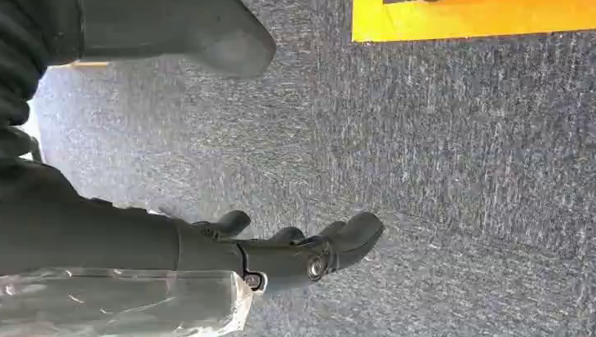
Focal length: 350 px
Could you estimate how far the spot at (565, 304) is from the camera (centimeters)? 53.5 cm
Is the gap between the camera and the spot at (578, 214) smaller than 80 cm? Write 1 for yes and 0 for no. 1
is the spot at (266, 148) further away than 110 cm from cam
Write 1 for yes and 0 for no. 0
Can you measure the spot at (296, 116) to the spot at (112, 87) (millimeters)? 957 mm
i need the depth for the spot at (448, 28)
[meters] 0.550 m
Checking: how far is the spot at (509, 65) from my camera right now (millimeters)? 512 mm
